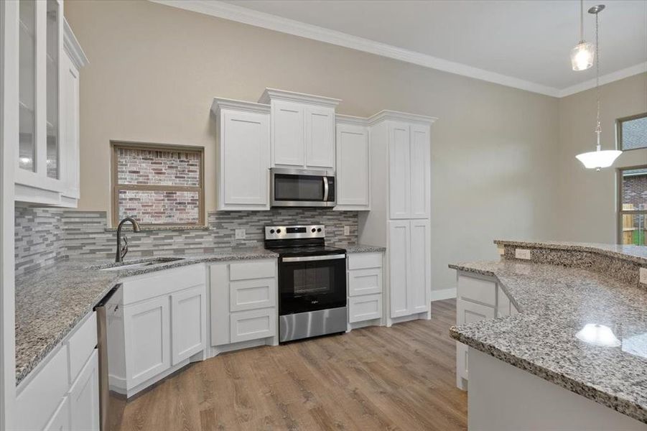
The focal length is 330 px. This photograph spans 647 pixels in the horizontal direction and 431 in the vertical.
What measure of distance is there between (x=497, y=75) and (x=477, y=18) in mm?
1766

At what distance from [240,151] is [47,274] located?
1746 millimetres

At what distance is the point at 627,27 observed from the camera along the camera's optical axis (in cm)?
402

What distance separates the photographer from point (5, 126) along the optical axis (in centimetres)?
63

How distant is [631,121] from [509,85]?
1.88 metres

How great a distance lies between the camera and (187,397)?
219cm

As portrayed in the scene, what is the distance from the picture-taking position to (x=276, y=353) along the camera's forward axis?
9.43 feet

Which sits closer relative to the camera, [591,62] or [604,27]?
[591,62]

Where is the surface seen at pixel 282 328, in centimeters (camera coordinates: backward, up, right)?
(-304, -105, -38)

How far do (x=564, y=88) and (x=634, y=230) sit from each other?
2.66 m

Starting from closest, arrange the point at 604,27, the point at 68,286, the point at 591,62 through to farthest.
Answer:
the point at 68,286, the point at 591,62, the point at 604,27

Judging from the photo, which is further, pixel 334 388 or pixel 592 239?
pixel 592 239

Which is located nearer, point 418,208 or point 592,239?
point 418,208

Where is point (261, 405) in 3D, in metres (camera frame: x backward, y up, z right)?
(-2.10, -1.22, -0.40)

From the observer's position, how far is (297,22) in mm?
3738

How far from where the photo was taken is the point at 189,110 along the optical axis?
327 centimetres

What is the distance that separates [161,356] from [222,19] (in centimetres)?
327

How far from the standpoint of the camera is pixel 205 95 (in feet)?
11.0

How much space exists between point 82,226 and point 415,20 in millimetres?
4029

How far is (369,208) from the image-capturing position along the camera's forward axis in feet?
12.5

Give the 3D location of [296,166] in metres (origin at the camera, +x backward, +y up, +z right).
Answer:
(-3.38, 0.51, -0.28)

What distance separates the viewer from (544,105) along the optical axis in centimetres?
578

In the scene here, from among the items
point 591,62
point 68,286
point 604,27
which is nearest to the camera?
point 68,286
